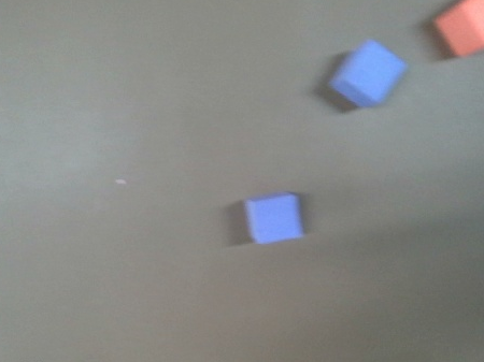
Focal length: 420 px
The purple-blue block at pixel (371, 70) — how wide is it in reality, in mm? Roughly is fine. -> 72 mm.
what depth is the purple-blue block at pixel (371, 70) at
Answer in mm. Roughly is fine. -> 542 mm.
